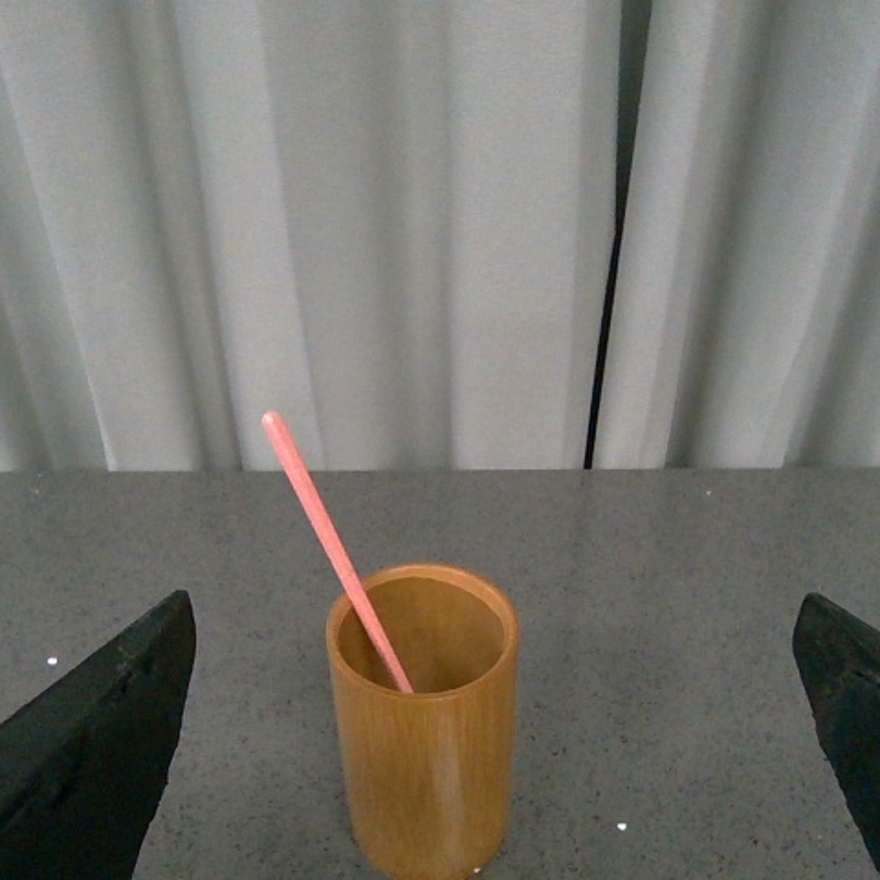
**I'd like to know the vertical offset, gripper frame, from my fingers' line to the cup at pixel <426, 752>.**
Move 0.181m down.

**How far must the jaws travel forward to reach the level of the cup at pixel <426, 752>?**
Looks like 0.116m.

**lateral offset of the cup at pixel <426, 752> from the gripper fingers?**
Maybe 0.006m left.

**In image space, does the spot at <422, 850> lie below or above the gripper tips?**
In the picture, the spot at <422, 850> is below the gripper tips.

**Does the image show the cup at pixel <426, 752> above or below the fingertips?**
The cup at pixel <426, 752> appears below the fingertips in the image.

